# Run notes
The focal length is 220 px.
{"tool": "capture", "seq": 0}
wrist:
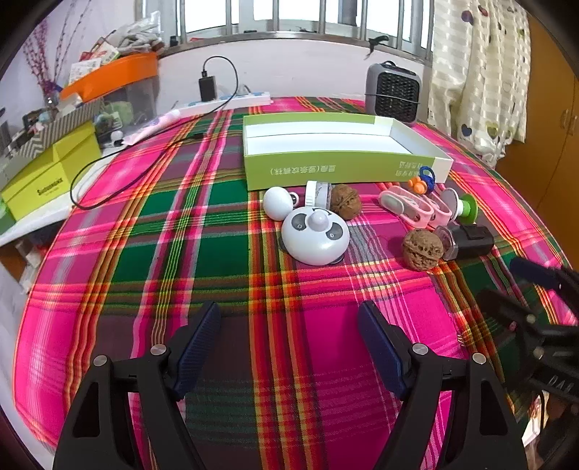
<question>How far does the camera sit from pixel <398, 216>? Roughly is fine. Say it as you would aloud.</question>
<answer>one hundred seventy-eight millimetres</answer>
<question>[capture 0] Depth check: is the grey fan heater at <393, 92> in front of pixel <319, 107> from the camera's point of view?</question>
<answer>yep</answer>
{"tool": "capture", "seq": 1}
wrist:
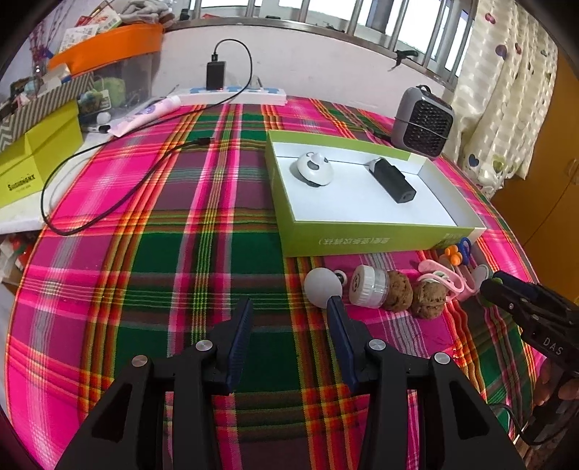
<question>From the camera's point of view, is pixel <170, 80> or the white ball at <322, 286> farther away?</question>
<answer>pixel <170, 80></answer>
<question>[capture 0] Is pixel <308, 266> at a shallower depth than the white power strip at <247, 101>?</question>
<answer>yep</answer>
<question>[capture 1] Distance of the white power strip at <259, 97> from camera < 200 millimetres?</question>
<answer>nope</answer>
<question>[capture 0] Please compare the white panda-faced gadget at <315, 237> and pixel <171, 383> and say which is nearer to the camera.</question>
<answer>pixel <171, 383></answer>
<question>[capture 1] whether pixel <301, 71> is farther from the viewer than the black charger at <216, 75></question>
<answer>yep</answer>
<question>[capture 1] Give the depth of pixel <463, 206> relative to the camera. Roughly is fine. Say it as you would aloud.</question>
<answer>two hundred nineteen millimetres</answer>
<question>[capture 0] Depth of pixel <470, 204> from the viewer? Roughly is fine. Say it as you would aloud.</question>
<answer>one hundred sixty-one millimetres</answer>
